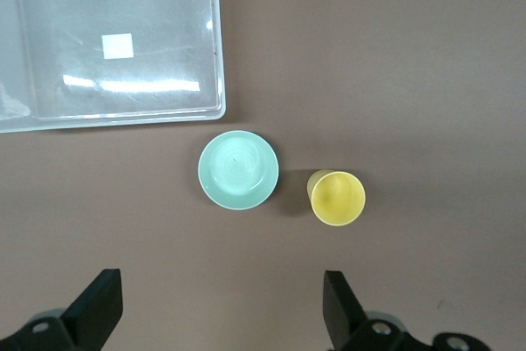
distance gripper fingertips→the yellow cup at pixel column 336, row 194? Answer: Right now, the yellow cup at pixel column 336, row 194 is 15.5 inches from the gripper tips.
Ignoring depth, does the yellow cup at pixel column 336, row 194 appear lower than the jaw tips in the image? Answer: No.
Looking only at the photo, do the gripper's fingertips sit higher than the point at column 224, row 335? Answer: Yes.
